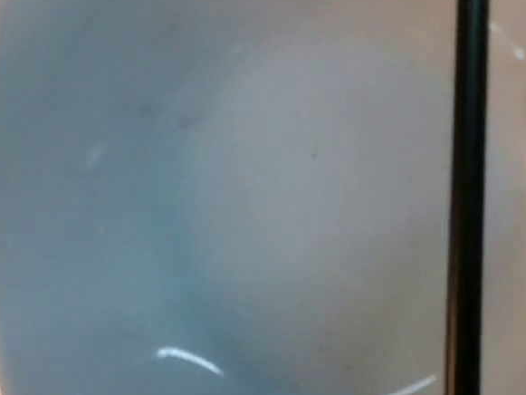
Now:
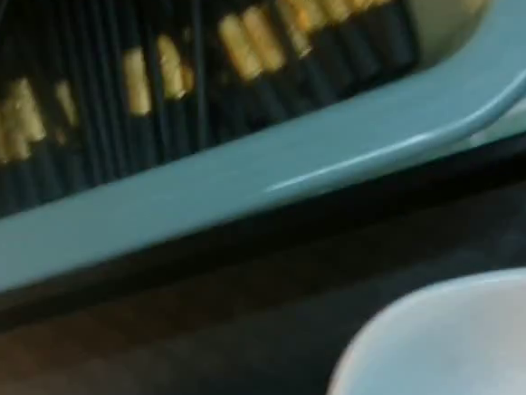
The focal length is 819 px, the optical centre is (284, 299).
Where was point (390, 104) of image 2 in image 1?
out of view
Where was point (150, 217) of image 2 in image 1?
out of view
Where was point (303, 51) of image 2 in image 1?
out of view
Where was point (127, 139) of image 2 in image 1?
out of view
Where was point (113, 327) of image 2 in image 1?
out of view
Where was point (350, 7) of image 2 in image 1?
out of view
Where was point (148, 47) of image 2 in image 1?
out of view
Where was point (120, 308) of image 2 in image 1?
out of view
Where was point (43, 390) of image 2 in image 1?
out of view
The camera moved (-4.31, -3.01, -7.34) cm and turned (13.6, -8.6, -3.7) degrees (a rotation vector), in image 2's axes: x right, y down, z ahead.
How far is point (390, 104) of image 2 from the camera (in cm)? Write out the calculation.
Match in image 1: out of view, so can't triangulate
Estimated depth ≈ 15.7 cm
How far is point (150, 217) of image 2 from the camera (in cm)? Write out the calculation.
Match in image 1: out of view, so can't triangulate
Estimated depth ≈ 16.5 cm
